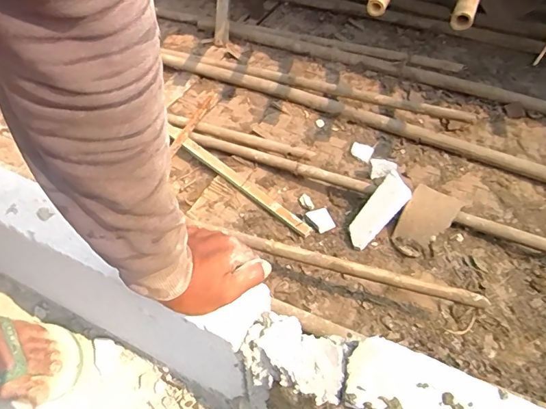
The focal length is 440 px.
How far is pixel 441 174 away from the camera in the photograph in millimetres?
1582

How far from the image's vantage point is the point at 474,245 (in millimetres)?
1392

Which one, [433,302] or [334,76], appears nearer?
[433,302]

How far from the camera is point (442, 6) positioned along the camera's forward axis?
7.231ft

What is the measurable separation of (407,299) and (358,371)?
91.9 cm

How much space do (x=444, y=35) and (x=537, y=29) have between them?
438 mm

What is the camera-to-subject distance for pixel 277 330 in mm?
454

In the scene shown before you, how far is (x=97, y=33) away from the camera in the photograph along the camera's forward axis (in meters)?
0.258

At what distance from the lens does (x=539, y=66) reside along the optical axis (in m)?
2.034

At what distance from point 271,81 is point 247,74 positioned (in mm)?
118

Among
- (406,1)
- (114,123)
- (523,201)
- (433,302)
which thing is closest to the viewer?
(114,123)

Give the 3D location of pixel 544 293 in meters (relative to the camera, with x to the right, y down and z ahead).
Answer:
(0.798, 0.260, 1.291)

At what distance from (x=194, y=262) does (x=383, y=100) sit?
1480 mm

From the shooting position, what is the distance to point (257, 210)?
1490 millimetres

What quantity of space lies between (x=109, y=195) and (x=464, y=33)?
239.5cm

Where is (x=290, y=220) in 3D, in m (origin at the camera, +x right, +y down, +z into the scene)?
(0.057, 0.053, 1.454)

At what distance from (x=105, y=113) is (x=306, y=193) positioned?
1.278 m

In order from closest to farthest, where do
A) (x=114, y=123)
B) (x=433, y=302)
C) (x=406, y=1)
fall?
1. (x=114, y=123)
2. (x=433, y=302)
3. (x=406, y=1)

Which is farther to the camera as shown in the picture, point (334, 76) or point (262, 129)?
point (334, 76)

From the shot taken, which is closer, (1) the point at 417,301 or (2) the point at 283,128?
(1) the point at 417,301

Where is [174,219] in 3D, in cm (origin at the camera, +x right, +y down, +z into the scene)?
(-8.6, 1.3, 38.3)

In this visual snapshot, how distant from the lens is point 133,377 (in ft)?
2.118

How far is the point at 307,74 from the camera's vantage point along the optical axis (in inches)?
79.15
